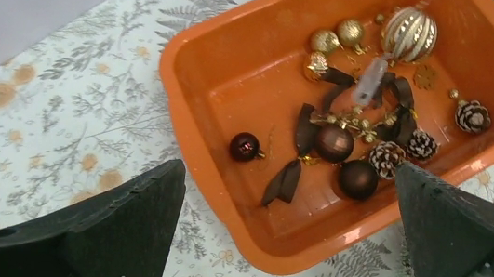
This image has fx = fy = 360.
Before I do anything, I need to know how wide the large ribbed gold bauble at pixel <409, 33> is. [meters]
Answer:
0.069 m
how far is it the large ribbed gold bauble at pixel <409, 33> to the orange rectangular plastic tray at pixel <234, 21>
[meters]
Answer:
0.217 m
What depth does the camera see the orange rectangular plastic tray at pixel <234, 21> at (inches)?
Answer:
16.2 in
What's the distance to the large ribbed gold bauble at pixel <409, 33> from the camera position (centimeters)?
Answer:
45.4 cm
